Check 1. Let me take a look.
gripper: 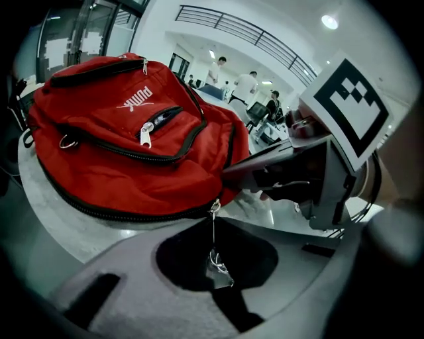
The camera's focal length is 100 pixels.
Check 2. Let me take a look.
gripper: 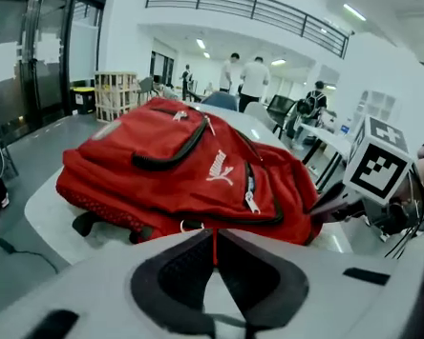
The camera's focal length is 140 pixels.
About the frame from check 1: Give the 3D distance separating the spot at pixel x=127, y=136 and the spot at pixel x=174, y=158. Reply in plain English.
From the spot at pixel x=127, y=136 to the spot at pixel x=174, y=158 it is 7.3 cm.

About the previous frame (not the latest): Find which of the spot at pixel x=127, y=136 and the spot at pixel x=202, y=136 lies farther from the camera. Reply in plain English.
Of the spot at pixel x=127, y=136 and the spot at pixel x=202, y=136, the one with the larger depth is the spot at pixel x=202, y=136.

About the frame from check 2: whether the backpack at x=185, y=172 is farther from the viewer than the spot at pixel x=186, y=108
no

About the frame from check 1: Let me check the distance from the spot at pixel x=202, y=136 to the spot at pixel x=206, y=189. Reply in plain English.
The distance separating the spot at pixel x=202, y=136 and the spot at pixel x=206, y=189 is roughly 9.1 cm.

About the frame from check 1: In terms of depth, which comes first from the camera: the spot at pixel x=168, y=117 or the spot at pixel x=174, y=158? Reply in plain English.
In the comparison between the spot at pixel x=168, y=117 and the spot at pixel x=174, y=158, the closer to the camera is the spot at pixel x=174, y=158.

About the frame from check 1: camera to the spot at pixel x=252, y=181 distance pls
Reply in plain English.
The distance from the camera to the spot at pixel x=252, y=181 comes out to 10.9 cm.

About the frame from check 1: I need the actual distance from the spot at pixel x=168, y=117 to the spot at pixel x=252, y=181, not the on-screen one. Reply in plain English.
The 3D distance between the spot at pixel x=168, y=117 and the spot at pixel x=252, y=181 comes to 16.1 cm.

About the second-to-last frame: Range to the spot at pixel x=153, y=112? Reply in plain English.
From where the picture was taken, the spot at pixel x=153, y=112 is about 13.3 cm away.

